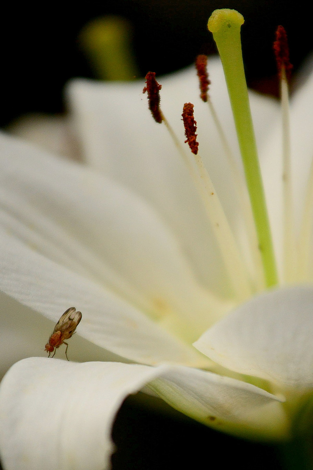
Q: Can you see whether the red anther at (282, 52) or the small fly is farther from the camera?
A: the red anther
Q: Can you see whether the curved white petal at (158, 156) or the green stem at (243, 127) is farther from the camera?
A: the curved white petal
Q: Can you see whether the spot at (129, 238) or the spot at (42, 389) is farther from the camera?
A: the spot at (129, 238)
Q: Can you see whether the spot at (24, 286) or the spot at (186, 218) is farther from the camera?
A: the spot at (186, 218)
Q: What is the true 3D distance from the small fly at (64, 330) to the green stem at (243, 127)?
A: 4.9 cm
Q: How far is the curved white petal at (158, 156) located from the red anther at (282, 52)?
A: 5.0 cm
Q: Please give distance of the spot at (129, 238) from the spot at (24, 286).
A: 5.5 cm
